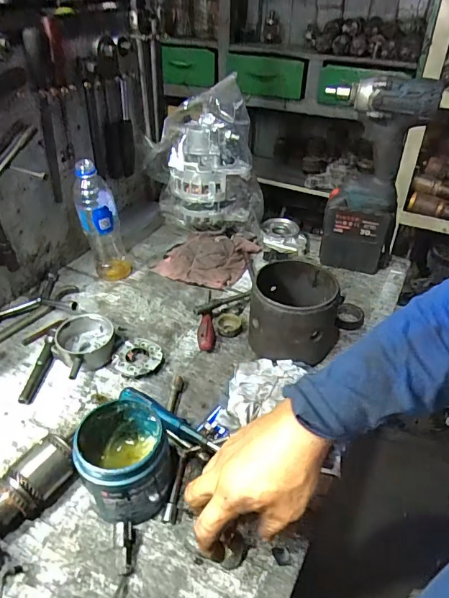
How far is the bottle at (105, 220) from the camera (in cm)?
74.4
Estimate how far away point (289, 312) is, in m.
0.58
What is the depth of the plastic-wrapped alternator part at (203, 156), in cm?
85.9
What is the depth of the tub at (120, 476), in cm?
45.9
